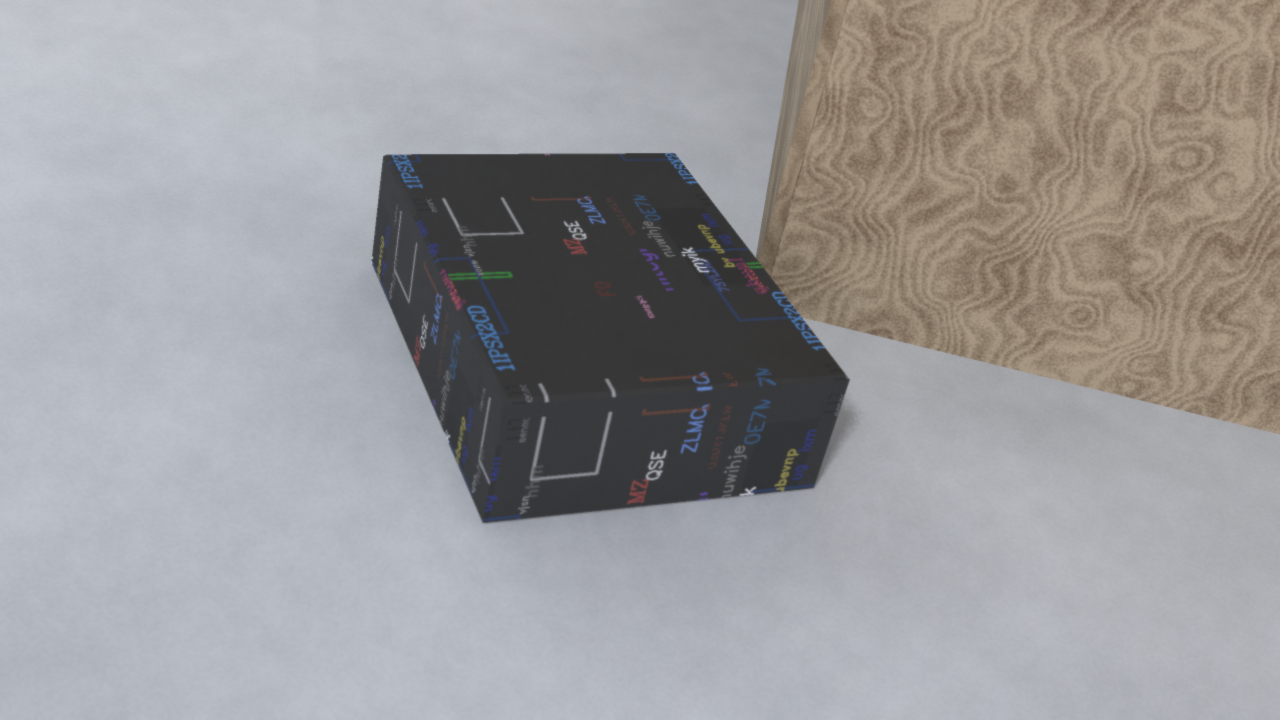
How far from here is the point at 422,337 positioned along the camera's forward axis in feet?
1.038

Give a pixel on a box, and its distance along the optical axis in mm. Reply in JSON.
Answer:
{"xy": [597, 333], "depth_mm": 294}

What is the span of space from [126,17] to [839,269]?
0.722ft

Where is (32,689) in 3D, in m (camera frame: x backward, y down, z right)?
(-0.236, 0.051, -0.094)

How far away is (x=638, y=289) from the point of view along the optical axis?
31.0 cm

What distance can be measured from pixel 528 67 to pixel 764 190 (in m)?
0.088

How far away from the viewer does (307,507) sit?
0.281 m

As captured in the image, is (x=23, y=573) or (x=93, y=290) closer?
(x=23, y=573)

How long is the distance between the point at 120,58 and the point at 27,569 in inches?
7.86

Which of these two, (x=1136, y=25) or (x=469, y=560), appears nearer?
(x=469, y=560)

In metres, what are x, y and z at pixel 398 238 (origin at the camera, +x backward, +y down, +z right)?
(-0.329, -0.026, -0.052)

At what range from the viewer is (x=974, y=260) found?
356 millimetres

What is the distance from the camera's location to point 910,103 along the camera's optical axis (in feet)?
1.108

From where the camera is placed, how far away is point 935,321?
1.202 ft

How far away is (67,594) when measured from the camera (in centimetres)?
25.3

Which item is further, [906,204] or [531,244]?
[906,204]

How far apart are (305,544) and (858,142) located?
0.505 ft

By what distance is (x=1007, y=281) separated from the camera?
1.174ft
